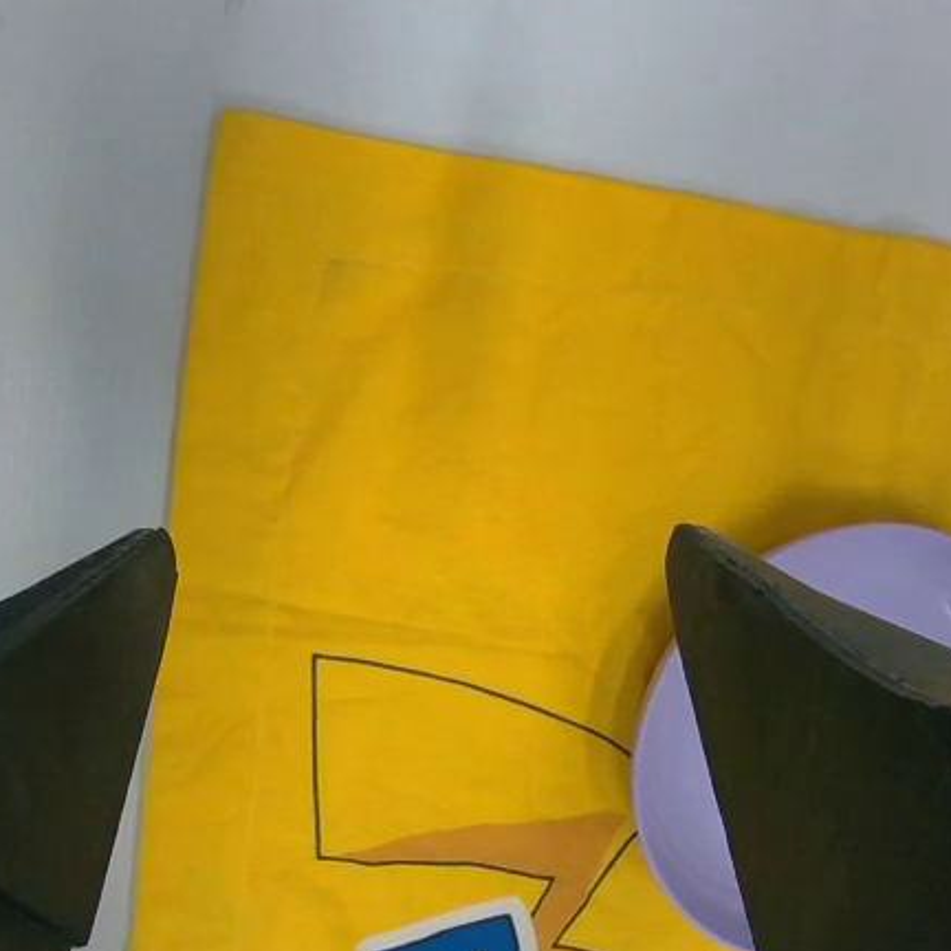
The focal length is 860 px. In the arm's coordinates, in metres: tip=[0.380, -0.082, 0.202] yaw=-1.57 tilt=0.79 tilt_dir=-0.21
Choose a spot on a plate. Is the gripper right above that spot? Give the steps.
Plate: at (912, 575)
Going straight down, the gripper lands at: (325, 441)
Error right in the picture ≈ 0.252 m
Error up in the picture ≈ -0.062 m
Picture right, in the arm's axes = (cos(yaw), sin(yaw)) = (cos(-1.57), sin(-1.57)) = (0.001, -1.000)
Picture up, in the arm's axes = (-sin(yaw), cos(yaw)) = (1.000, 0.001)
Move = error right · picture right + error up · picture up = 0.252 · (0.001, -1.000) + (-0.062) · (1.000, 0.001) = (-0.062, -0.252) m
New position = tip + move = (0.380, -0.082) + (-0.062, -0.252) = (0.318, -0.334) m
Length of the move = √((-0.062)² + (-0.252)²) = 0.260 m
Lined up (within 0.02 m)? 0.260 ≥ 0.02, so no
